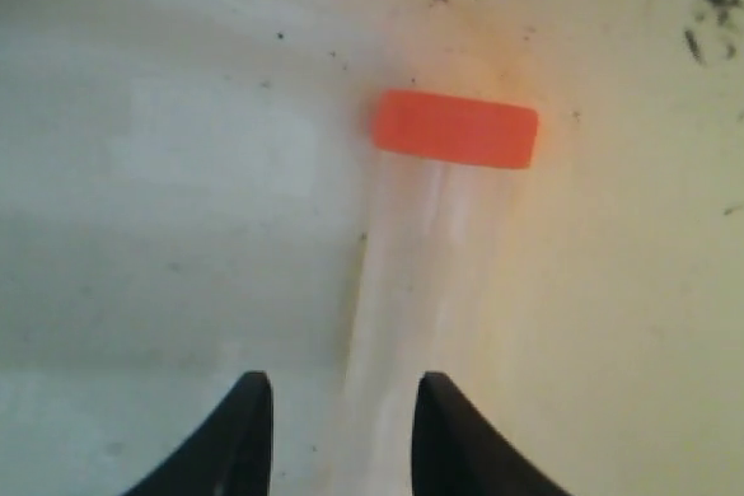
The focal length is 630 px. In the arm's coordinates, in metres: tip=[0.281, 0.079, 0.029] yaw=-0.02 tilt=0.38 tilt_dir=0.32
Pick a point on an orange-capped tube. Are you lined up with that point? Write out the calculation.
Orange-capped tube: pixel (392, 293)
Spot straight below the gripper: (299, 356)
Offset right in the picture: about 0.023 m
Offset up in the picture: about 0.013 m
Picture right, in the arm's axes = (cos(yaw), sin(yaw)) = (cos(-0.02), sin(-0.02)) = (1.000, -0.020)
Picture up, in the arm's axes = (-sin(yaw), cos(yaw)) = (0.020, 1.000)
Move = offset right * picture right + offset up * picture up = 0.023 * (1.000, -0.020) + 0.013 * (0.020, 1.000) = (0.023, 0.013) m
New position = tip + move = (0.281, 0.079) + (0.023, 0.013) = (0.304, 0.092) m
Distance to move = sqrt(0.023^2 + 0.013^2) = 0.026 m
Lined up (within 0.02 m)? 0.026 >= 0.02, so no
